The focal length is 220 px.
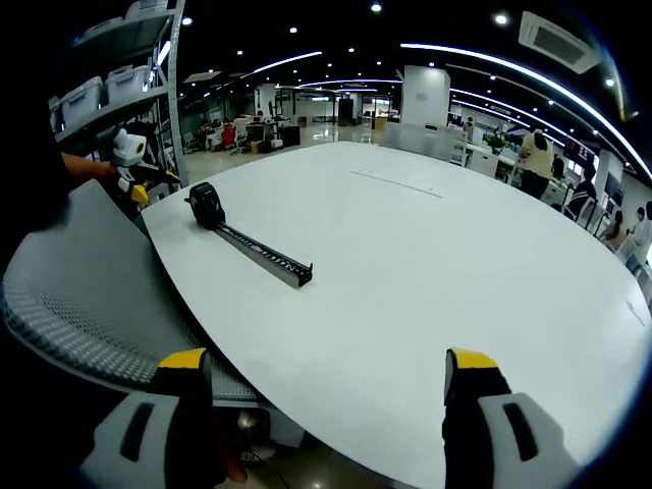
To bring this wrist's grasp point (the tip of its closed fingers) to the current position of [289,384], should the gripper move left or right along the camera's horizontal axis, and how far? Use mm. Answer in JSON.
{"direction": "left", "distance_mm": 40}

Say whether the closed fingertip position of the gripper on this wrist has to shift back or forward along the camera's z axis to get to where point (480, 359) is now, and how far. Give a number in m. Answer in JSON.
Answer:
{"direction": "back", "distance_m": 0.042}

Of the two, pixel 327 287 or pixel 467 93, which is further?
pixel 467 93

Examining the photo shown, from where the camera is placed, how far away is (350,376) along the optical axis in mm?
175

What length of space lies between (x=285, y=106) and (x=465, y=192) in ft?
20.48

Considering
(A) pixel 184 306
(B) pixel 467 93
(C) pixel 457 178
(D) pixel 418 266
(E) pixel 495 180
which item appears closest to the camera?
(A) pixel 184 306

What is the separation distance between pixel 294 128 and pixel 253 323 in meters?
5.07

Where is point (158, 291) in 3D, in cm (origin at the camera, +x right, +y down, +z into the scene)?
(-25.9, 6.1, 24.5)

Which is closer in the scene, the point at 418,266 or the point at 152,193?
the point at 418,266

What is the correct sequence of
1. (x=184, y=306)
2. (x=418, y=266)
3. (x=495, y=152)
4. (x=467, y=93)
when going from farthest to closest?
1. (x=467, y=93)
2. (x=495, y=152)
3. (x=418, y=266)
4. (x=184, y=306)

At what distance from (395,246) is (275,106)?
19.777 ft

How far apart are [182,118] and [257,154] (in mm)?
3446

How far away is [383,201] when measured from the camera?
1.582ft

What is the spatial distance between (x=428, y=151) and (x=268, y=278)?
4.064 ft

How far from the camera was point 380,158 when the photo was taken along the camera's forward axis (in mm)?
856

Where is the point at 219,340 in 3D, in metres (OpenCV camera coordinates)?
(-0.120, 0.097, 0.197)

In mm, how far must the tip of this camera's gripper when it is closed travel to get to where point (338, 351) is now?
80

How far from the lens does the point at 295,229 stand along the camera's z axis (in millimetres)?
377

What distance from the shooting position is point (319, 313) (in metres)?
0.23

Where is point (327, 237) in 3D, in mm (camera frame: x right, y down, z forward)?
(-4, -22, 354)

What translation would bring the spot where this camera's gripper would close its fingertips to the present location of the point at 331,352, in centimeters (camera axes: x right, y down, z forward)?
(-0.2, 3.8, 7.0)

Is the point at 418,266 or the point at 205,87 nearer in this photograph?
the point at 418,266

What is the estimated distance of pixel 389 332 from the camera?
0.21m

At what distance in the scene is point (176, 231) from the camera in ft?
1.25

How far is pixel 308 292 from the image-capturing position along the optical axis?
0.852 ft

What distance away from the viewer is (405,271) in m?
0.29

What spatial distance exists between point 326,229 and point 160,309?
297mm
